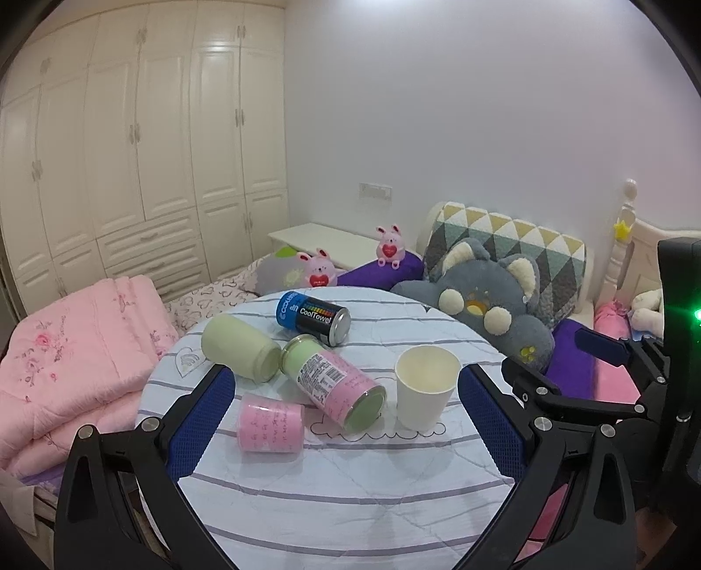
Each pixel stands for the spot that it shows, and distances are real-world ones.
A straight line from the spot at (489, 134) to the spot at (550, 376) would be 94.9cm long.
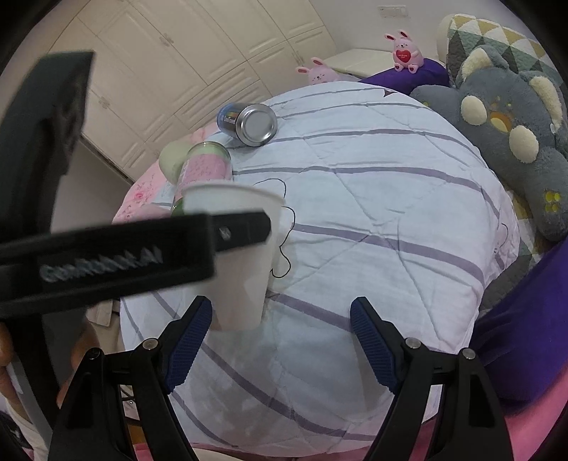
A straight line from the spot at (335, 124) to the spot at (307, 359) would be 24.3cm long.
